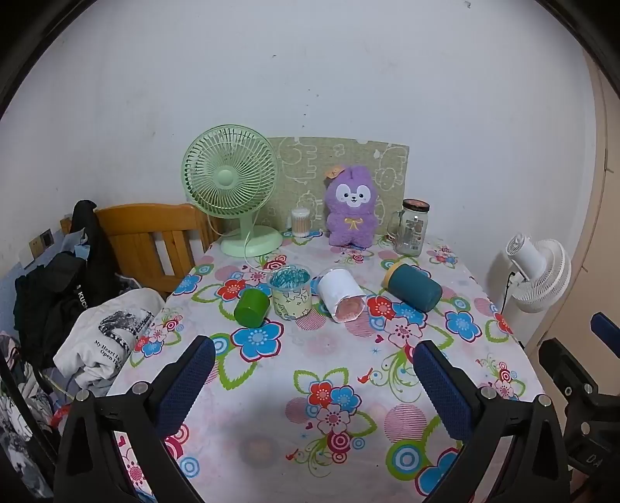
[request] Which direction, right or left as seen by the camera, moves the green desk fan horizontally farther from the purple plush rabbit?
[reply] left
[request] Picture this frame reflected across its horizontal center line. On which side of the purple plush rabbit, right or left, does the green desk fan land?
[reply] left
